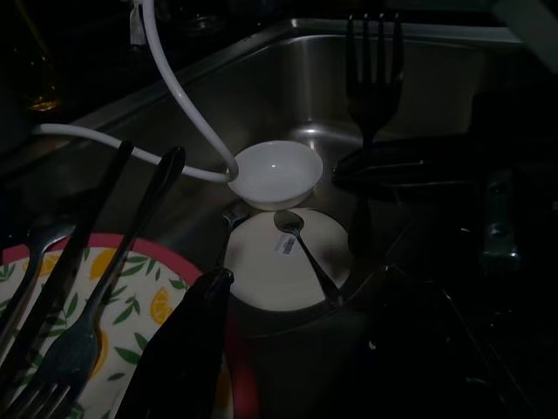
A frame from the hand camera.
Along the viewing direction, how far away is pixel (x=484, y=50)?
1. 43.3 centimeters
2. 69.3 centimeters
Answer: 1
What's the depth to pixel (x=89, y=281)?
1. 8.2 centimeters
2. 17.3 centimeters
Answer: 2
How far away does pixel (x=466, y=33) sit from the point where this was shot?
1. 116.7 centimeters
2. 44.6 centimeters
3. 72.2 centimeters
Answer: 2
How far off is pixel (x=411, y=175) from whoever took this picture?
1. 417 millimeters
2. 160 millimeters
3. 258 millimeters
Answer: 2
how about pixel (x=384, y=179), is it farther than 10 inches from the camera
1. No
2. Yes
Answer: 1
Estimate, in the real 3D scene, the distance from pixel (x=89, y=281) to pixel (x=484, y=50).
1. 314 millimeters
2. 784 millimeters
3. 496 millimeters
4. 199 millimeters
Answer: 3
